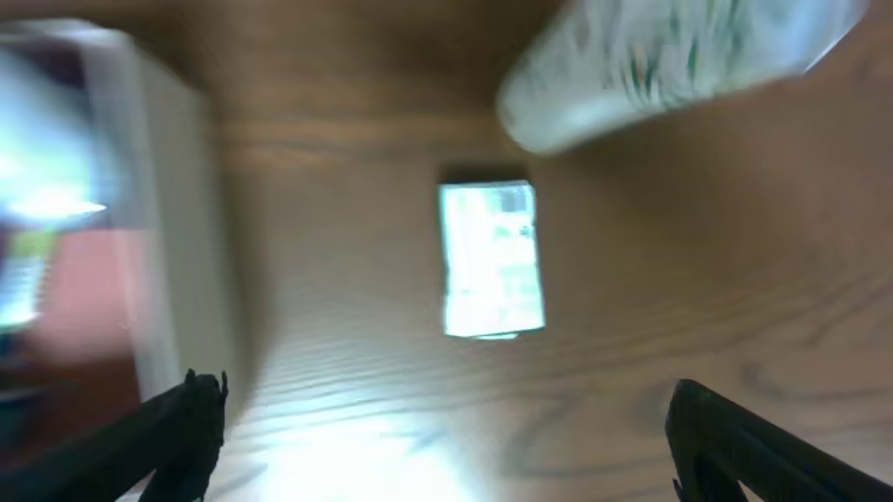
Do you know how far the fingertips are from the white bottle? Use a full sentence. The white bottle lies roughly 4.5 in from the fingertips.
